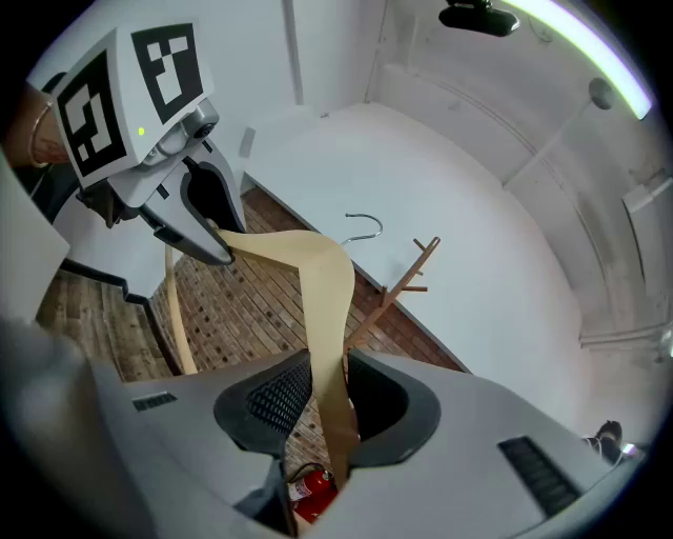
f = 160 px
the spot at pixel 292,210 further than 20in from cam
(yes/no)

yes

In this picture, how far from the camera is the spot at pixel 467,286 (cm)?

approximately 74.3cm

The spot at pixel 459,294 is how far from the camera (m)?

approximately 0.733m

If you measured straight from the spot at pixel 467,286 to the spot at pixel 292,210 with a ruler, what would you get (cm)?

approximately 110.2cm

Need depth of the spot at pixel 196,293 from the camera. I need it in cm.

approximately 87.3cm

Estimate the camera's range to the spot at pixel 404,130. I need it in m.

approximately 1.169m

